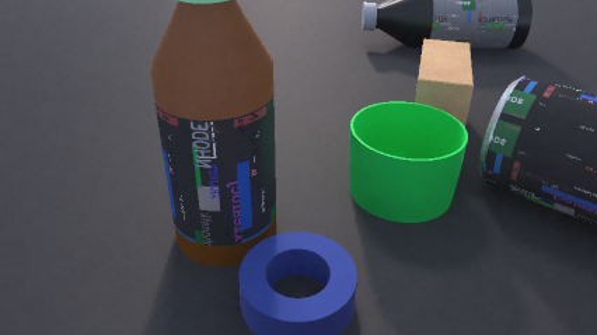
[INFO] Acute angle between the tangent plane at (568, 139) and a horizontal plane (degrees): 52°
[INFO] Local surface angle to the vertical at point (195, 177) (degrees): 0°
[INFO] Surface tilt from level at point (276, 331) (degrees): 90°
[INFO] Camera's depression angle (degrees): 35°
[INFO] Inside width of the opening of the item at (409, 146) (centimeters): 6.8 cm
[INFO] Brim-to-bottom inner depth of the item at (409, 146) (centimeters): 4.0 cm
